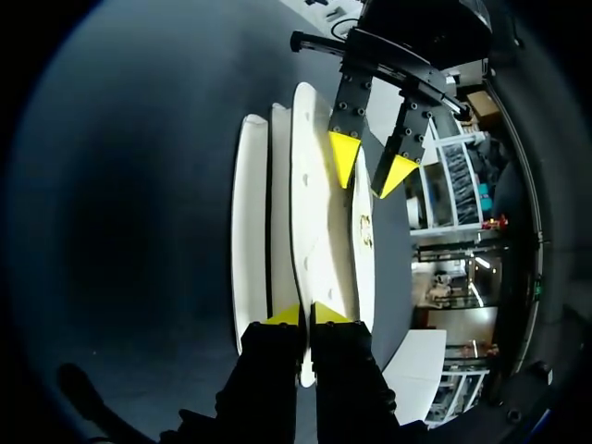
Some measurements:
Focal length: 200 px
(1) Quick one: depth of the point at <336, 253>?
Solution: about 13.8 centimetres
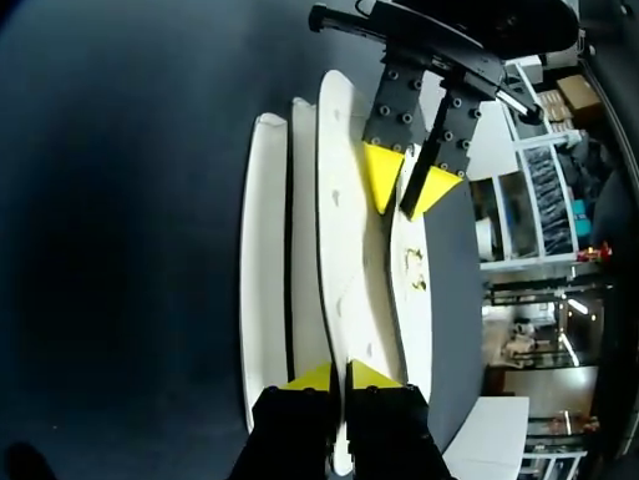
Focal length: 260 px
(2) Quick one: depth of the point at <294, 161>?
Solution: about 16.3 centimetres
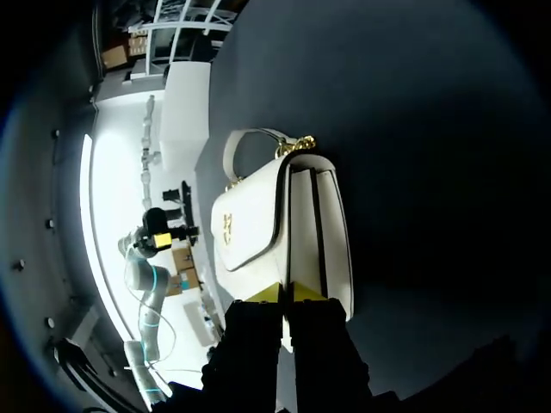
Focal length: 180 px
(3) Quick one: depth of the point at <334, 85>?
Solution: about 11.3 centimetres
